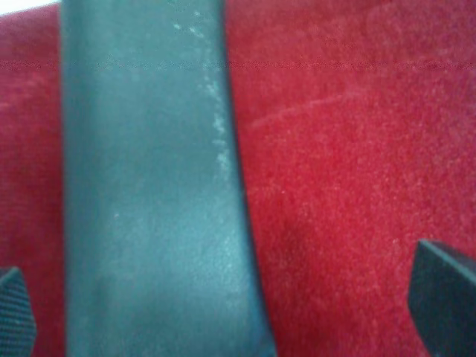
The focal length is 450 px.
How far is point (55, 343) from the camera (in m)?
0.185
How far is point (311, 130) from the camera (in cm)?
19.7
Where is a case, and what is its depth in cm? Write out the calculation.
Pixel: (149, 186)
Edges: (64, 180), (240, 177)
Apparent size = sqrt((240 - 64)^2 + (180 - 177)^2) = 176 px
Physical size: about 6.5 cm
Distance from the camera = focal length * physical size / apparent size = 450 * 6.5 / 176 = 16.6 cm
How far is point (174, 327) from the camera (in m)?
0.150
